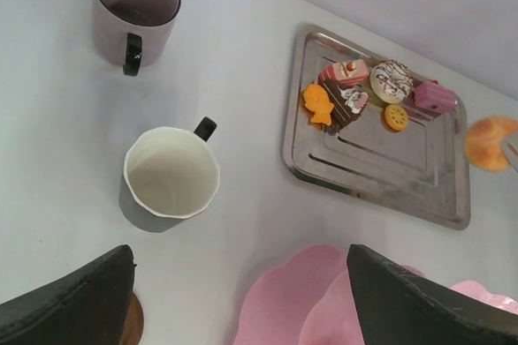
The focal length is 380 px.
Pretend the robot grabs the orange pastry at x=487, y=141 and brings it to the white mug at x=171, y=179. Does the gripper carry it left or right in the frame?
left
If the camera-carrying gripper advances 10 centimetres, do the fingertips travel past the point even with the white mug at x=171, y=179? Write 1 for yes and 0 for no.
0
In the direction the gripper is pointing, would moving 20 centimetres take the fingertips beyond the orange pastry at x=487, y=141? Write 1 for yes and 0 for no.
0
